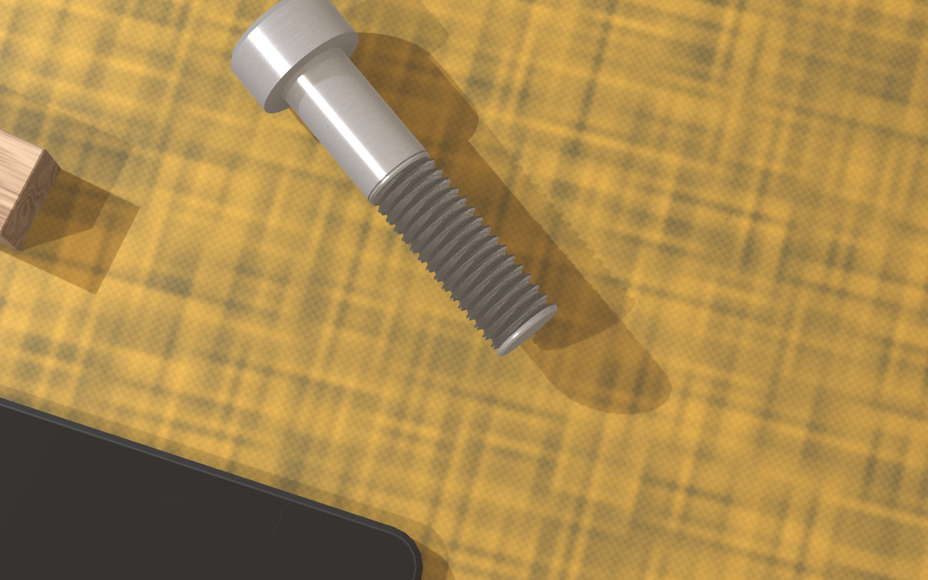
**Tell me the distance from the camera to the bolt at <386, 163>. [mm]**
471

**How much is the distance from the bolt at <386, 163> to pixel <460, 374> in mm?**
58

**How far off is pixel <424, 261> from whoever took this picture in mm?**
480

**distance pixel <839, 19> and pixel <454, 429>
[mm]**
151

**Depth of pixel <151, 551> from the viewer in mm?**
470

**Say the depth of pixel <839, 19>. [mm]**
506

